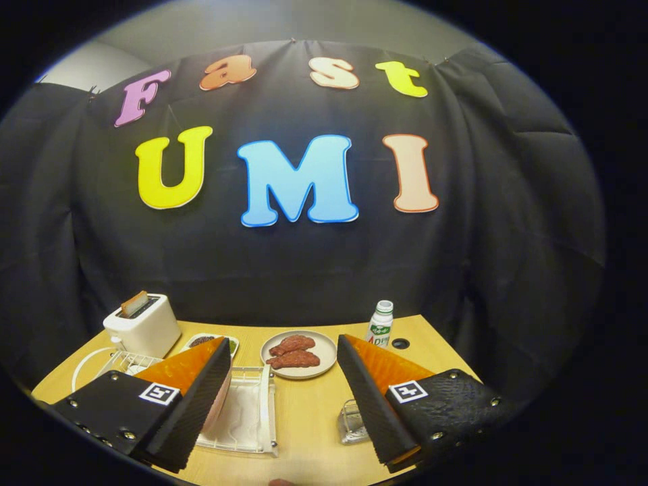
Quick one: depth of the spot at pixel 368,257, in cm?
Measured from the camera, the spot at pixel 368,257 is 68.9 cm away.
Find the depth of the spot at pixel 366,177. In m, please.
The spot at pixel 366,177 sits 0.649 m from the camera.
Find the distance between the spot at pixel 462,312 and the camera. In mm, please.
The spot at pixel 462,312 lies at roughly 775 mm from the camera.
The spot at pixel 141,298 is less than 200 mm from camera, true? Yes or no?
No.
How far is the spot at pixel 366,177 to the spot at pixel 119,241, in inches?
The real-world distance between the spot at pixel 366,177 and the spot at pixel 119,241 is approximately 36.2 in.
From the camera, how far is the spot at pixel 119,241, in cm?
The distance from the camera to the spot at pixel 119,241 is 56.3 cm.
